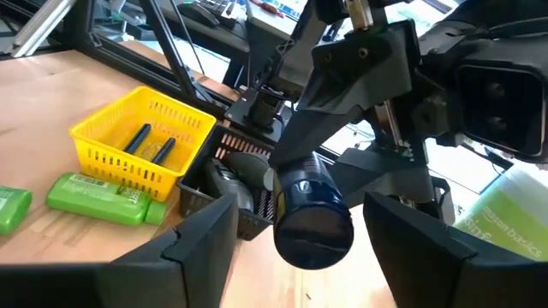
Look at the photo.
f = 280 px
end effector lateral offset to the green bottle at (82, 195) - left: 18.9 centimetres
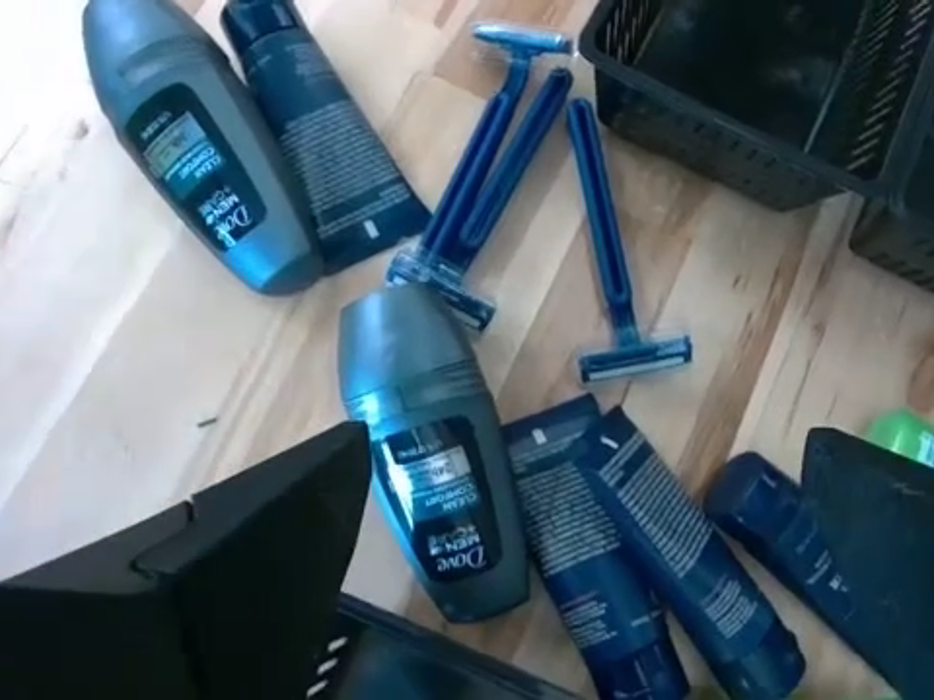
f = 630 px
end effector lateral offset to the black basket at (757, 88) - right: 8.5 centimetres
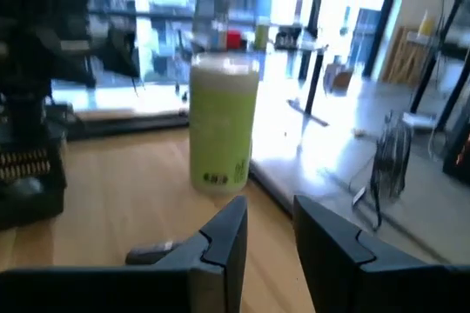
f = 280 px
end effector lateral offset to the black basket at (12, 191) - left: 32.8 centimetres
